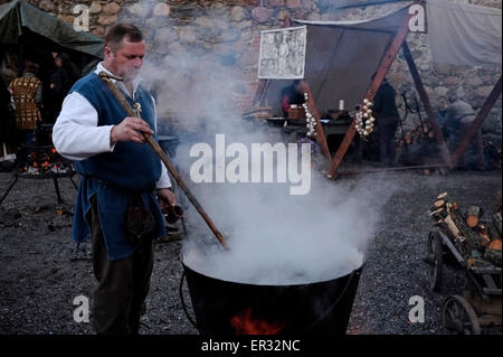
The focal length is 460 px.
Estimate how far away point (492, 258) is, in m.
2.702
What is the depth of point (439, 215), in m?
3.604
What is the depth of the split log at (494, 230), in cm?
296.7
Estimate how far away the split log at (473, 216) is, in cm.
326.4
